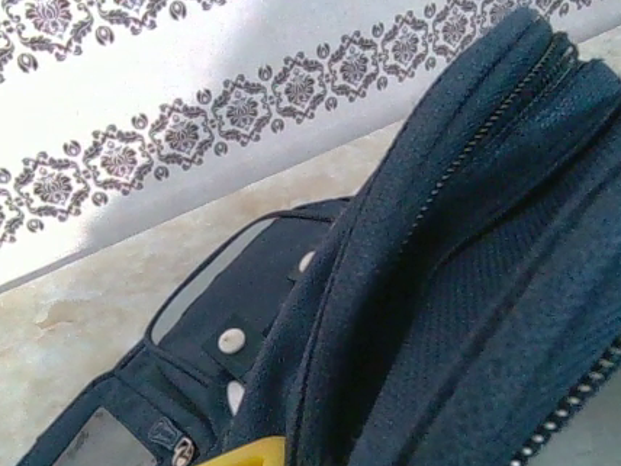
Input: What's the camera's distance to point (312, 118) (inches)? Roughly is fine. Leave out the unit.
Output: 23
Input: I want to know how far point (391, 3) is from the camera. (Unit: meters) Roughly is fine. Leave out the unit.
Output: 0.54
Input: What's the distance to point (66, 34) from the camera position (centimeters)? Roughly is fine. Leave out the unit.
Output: 43
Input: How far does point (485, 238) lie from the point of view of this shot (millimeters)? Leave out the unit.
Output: 71
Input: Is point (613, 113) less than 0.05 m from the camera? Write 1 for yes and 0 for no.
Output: 0
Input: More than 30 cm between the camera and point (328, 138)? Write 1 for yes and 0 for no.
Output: 1
